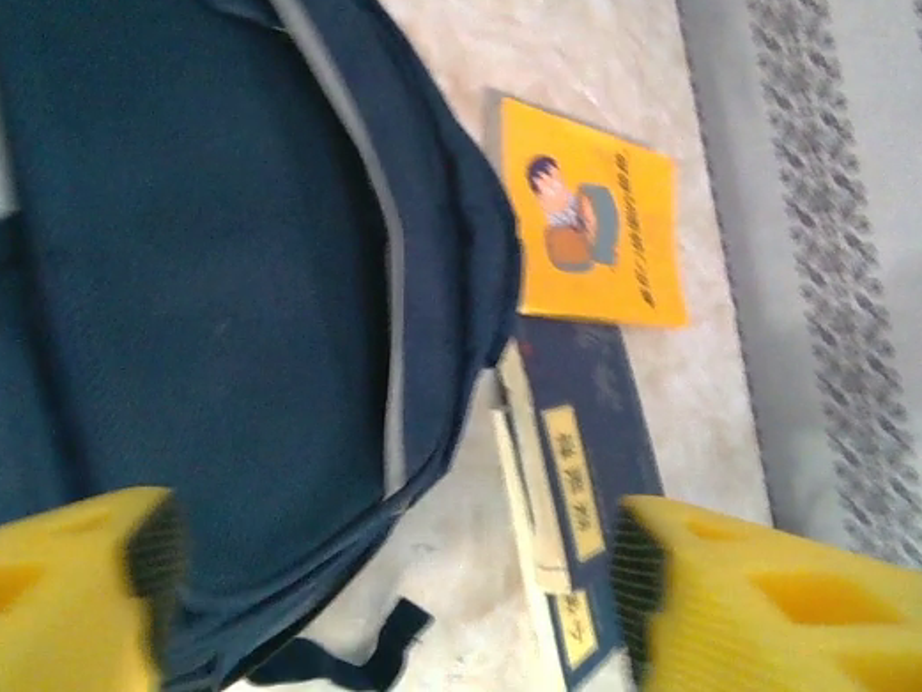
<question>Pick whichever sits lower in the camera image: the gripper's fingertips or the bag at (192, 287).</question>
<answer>the gripper's fingertips</answer>
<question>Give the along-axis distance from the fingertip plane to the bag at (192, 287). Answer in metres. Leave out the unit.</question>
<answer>0.132</answer>
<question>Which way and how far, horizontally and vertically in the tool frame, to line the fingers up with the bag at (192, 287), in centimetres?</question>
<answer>left: 6.6, down: 3.2</answer>
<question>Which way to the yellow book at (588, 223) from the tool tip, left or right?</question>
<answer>right</answer>
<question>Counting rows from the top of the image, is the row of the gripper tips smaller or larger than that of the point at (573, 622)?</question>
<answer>smaller</answer>
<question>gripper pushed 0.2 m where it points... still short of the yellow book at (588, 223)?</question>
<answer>yes</answer>
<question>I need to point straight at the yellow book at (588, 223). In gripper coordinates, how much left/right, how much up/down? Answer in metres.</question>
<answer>right: 0.140, down: 0.117</answer>
